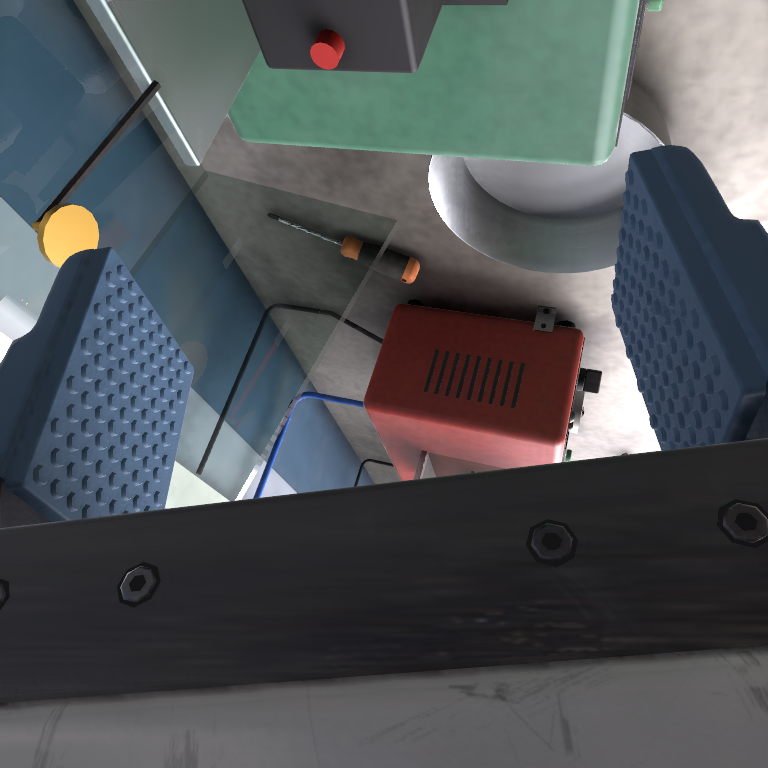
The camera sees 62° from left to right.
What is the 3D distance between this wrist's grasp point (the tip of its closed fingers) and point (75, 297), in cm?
5.6

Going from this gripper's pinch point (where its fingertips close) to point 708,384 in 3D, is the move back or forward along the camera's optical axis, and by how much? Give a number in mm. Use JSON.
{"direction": "back", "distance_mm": 44}

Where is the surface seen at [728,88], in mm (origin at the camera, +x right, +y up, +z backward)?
(268, 230, -497)

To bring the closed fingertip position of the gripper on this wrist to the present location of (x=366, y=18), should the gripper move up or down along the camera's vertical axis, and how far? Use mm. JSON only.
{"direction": "up", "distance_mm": 119}

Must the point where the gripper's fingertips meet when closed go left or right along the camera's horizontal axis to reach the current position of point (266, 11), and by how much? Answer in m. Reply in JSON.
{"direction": "left", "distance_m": 0.045}

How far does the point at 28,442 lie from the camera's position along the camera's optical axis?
0.09m

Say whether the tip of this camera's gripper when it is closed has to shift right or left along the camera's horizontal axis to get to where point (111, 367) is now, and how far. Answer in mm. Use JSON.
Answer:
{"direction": "left", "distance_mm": 48}

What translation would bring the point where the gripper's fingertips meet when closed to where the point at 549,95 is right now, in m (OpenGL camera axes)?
(0.092, 0.137, -0.221)

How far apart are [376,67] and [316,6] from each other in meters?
0.03

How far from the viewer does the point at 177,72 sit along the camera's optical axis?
11.46 inches

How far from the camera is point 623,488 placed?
6.4cm

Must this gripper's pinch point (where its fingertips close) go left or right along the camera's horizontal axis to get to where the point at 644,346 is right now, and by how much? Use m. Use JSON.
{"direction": "right", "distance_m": 0.049}

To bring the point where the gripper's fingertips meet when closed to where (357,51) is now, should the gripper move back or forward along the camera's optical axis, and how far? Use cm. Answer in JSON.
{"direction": "forward", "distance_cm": 13.0}

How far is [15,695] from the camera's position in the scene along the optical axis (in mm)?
63

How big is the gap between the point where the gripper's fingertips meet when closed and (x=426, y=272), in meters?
0.72

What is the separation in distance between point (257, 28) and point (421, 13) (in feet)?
0.22

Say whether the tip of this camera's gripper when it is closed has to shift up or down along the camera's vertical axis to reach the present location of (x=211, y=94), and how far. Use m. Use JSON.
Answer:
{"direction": "up", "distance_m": 0.122}

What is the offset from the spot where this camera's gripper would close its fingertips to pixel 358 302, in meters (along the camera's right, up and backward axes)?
(-0.037, 0.100, -0.824)

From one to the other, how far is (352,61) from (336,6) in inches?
0.93

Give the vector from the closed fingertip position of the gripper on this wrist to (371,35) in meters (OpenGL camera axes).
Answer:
(-0.003, 0.115, -0.121)
